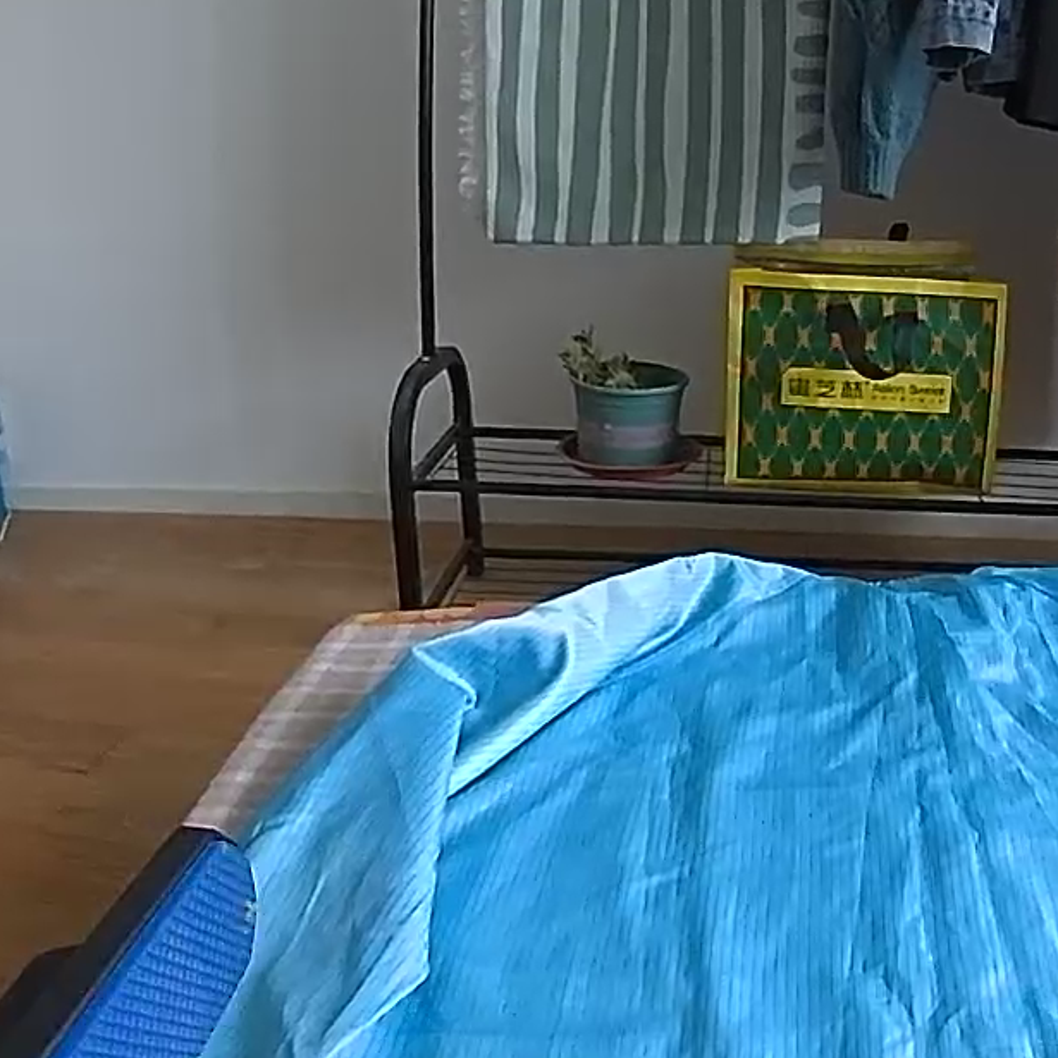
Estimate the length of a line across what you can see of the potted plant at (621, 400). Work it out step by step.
True span ≈ 14.8 cm
Edge pixels: (618, 470), (624, 355)
Apparent span = √((624 − 618)² + (470 − 355)²) = 115 px
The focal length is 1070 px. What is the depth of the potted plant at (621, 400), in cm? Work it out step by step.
Depth = focal length × true span ÷ apparent span = 1070 × 14.8 ÷ 115 = 137.7 cm
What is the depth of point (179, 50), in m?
1.55
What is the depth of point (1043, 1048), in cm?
39.6
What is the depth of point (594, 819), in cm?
56.7
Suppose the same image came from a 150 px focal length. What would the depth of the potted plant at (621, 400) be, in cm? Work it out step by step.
Depth = focal length × true span ÷ apparent span = 150 × 14.8 ÷ 115 = 19.3 cm
